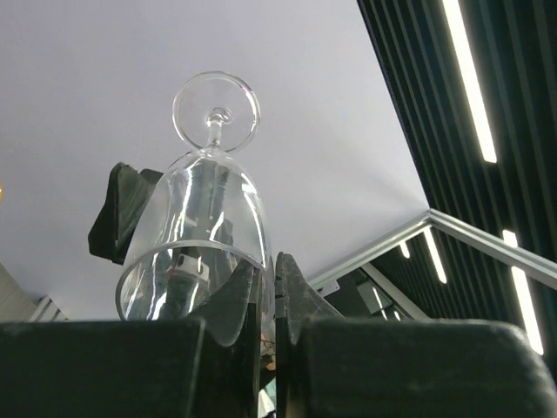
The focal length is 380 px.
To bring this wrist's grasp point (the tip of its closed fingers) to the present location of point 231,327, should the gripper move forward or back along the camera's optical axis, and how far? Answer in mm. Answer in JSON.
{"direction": "back", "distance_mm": 76}

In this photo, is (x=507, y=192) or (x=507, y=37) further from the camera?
(x=507, y=192)

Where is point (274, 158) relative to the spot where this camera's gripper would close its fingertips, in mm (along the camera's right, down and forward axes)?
(-4, -137, 726)

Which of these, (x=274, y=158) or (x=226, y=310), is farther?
(x=274, y=158)

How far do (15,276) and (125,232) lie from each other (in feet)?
2.355

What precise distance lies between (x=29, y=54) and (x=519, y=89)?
2.239m

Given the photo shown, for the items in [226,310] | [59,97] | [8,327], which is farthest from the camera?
[59,97]

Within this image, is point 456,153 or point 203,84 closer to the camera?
point 203,84

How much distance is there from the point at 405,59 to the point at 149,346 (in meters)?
3.122

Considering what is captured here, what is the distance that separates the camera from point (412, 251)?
14.343ft

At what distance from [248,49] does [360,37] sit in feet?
0.843

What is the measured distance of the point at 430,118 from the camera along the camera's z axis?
9.379 ft

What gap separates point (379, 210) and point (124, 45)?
0.697 m

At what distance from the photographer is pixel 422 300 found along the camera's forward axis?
474.2 cm

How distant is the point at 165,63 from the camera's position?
76.7 centimetres

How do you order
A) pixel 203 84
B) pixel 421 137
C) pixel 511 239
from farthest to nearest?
pixel 421 137, pixel 511 239, pixel 203 84

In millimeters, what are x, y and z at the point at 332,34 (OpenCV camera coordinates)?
(120, -385, 829)

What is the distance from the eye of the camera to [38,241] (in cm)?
79.8

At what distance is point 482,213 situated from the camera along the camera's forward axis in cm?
278.6

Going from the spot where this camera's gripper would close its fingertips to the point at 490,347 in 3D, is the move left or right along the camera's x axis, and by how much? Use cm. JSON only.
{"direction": "right", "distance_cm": 2.4}

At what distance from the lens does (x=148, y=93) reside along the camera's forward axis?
775 mm

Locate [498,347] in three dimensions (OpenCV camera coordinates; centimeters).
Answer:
(1.9, 1.2, 3.3)

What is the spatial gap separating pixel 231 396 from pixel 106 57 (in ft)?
2.714

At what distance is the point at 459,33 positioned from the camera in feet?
6.996

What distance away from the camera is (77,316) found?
86.5 centimetres

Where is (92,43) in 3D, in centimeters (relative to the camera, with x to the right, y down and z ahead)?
(-36.5, -32.6, 72.8)

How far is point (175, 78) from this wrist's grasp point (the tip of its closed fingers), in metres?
0.725
